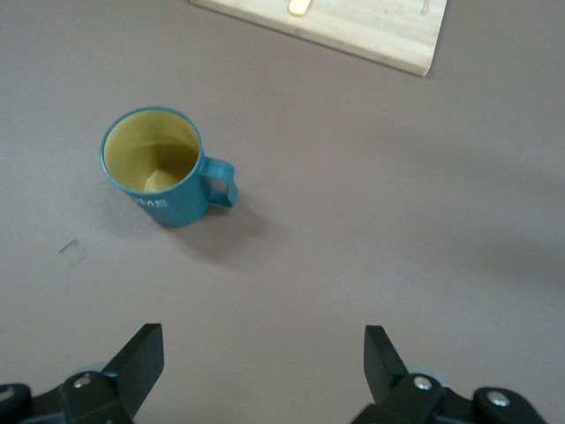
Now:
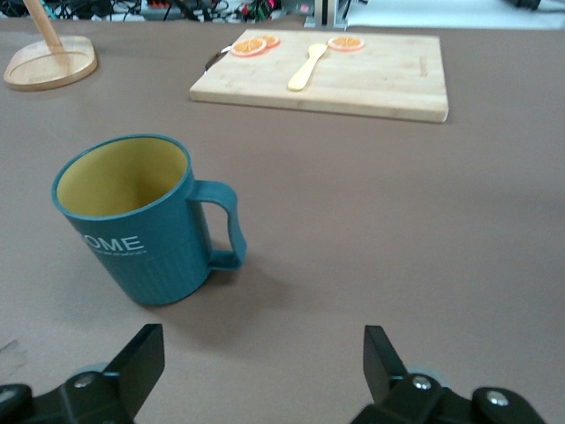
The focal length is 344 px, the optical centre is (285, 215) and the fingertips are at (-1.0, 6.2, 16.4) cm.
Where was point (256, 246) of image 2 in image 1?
[245, 184]
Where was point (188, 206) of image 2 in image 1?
[199, 178]
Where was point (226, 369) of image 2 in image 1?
[220, 277]
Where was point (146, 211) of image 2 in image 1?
[173, 189]
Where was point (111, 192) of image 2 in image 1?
[140, 153]
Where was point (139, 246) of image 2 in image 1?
[166, 203]
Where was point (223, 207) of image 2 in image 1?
[224, 181]
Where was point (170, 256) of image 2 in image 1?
[184, 205]
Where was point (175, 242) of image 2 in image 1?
[188, 198]
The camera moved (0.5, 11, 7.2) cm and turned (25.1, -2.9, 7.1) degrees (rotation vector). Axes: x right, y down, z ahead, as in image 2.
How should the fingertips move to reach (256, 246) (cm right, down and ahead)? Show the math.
In image 1: (245, 184)
Lens distortion: small
Without the rotation = (245, 184) rotated by (-25.1, 2.9, -7.1) degrees = (267, 344)
Disparity in y = 344 - 246 = 98 px
Pixels from centre = 344 - 215 = 129 px
Depth = (focal length * move down - pixels from centre * move ahead) / disparity = (344 * 11 - 129 * 7.2) / 98 = (3784 - 928.8) / 98 = 2855.2 / 98 = 29.1 cm
Right of the camera = (x - centre x) * depth / focal length = (256 - 285) * 29.1 / 344 = -2.5 cm
Down from the camera = (y - centre y) * depth / focal length = (246 - 215) * 29.1 / 344 = 2.6 cm
From the fingertips = (right, down, depth) - fingertips = (-2.5, 2.6, 29.1) - (-1.0, 6.2, 16.4) = (-1.5, -3.6, 12.7) cm
Between the fingers? no
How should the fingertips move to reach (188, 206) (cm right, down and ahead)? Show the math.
In image 1: (199, 178)
Lens distortion: small
Without the rotation = (199, 178) rotated by (-25.1, 2.9, -7.1) degrees = (219, 343)
Disparity in y = 343 - 206 = 137 px
Pixels from centre = 343 - 215 = 128 px
Depth = (focal length * move down - pixels from centre * move ahead) / disparity = (344 * 11 - 128 * 7.2) / 137 = (3784 - 921.6) / 137 = 2862.4 / 137 = 20.9 cm
Right of the camera = (x - centre x) * depth / focal length = (188 - 285) * 20.9 / 344 = -5.9 cm
Down from the camera = (y - centre y) * depth / focal length = (206 - 215) * 20.9 / 344 = -0.5 cm
From the fingertips = (right, down, depth) - fingertips = (-5.9, -0.5, 20.9) - (-1.0, 6.2, 16.4) = (-4.9, -6.7, 4.5) cm
Between the fingers? no
